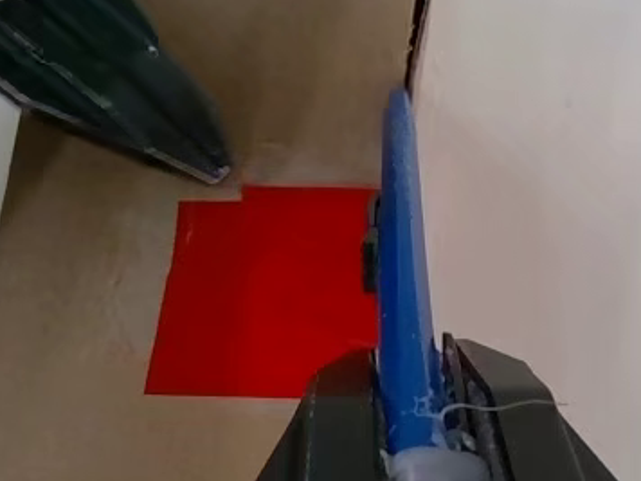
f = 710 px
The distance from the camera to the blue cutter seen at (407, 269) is 9.6 cm.
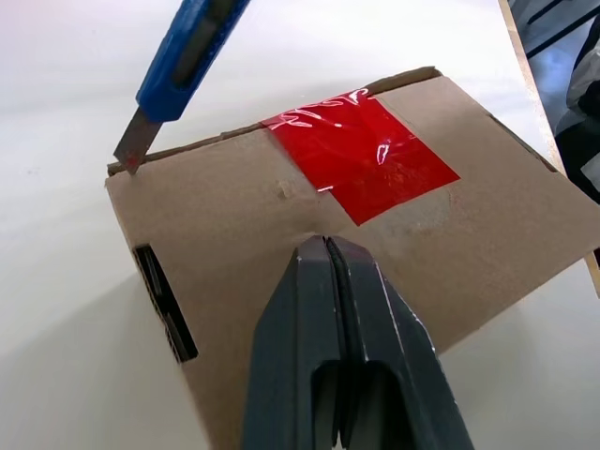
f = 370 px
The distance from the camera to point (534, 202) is 11.9 cm.
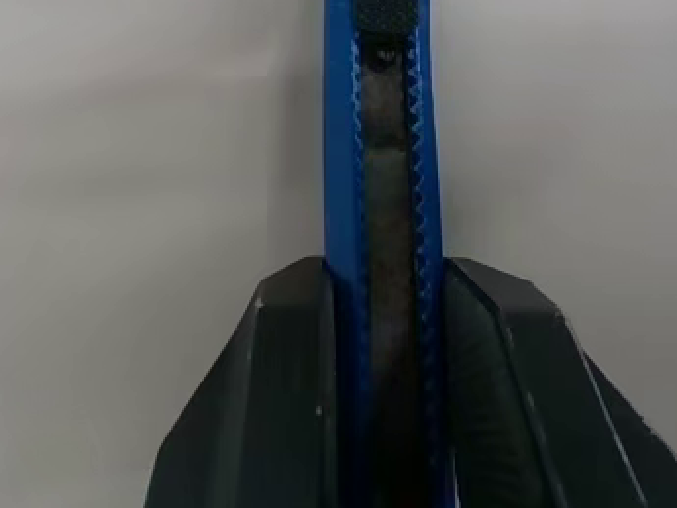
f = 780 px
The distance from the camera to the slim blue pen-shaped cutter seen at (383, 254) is 9.2 cm.
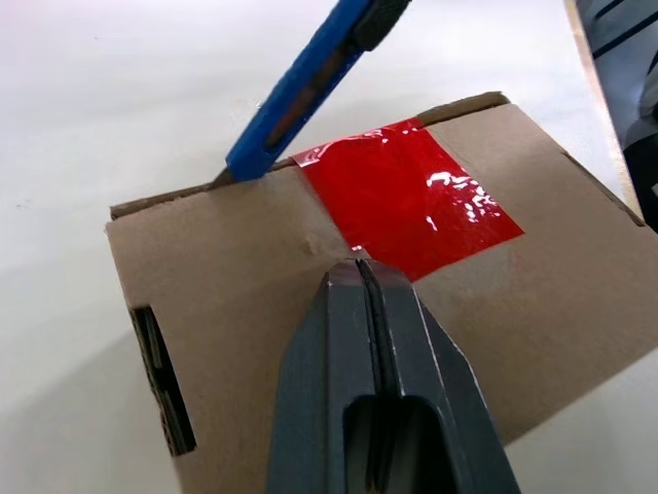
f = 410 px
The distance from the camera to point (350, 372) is 5.9 cm.
